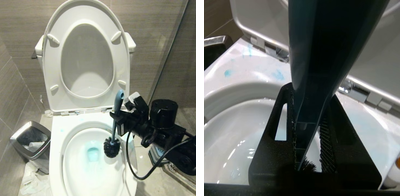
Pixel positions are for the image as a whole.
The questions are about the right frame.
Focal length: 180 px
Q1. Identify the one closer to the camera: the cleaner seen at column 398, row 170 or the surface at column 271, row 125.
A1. surface at column 271, row 125

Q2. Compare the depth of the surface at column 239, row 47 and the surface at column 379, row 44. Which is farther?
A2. surface at column 239, row 47

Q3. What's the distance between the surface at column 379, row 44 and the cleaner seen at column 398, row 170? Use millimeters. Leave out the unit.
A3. 327

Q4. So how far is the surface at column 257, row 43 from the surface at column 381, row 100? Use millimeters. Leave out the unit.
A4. 276

